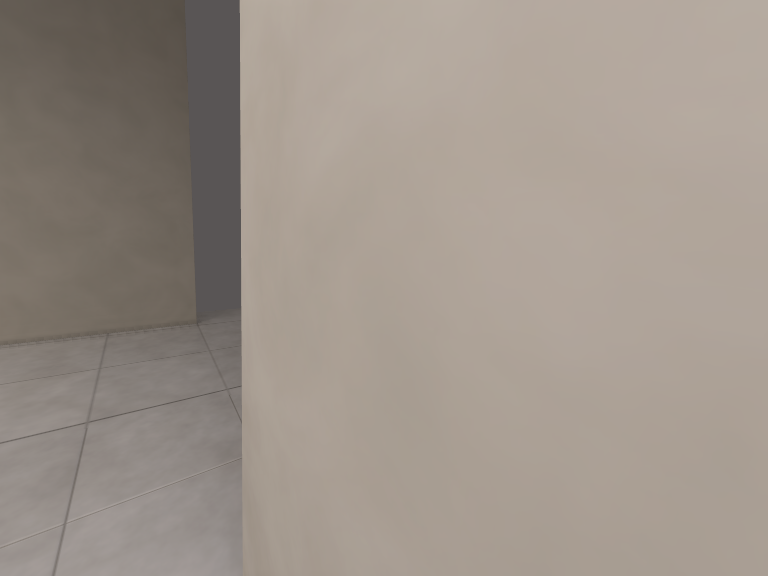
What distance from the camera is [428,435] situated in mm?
210

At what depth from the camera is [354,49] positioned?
25.2 cm

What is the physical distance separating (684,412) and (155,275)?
311.9 cm

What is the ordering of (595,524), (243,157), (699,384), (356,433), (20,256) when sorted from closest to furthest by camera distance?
(699,384), (595,524), (356,433), (243,157), (20,256)

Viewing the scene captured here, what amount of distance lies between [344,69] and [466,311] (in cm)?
23.6

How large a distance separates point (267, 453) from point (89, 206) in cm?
267.6

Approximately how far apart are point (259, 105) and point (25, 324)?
9.515 feet

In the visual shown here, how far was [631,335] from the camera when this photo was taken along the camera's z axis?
0.388 ft

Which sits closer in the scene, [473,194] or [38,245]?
[473,194]

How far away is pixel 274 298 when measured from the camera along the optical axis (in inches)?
17.54

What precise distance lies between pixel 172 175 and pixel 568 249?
3.03 m

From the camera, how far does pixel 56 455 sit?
125.8 cm

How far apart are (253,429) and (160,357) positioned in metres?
2.02

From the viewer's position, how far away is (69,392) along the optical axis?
1659mm

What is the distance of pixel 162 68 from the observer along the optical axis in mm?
2255

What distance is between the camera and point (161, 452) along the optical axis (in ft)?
4.34

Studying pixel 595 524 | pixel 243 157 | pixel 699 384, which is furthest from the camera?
pixel 243 157

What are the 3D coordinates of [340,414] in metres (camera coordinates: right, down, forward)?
(-0.044, 0.127, 0.307)

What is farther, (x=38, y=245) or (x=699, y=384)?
(x=38, y=245)

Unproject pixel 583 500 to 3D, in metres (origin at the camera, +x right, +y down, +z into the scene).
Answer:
(0.088, 0.094, 0.135)

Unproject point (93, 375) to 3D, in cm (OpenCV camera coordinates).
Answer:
(-174.5, 52.6, 183.5)

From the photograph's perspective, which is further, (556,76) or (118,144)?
(118,144)

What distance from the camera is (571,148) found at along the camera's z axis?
0.429 feet
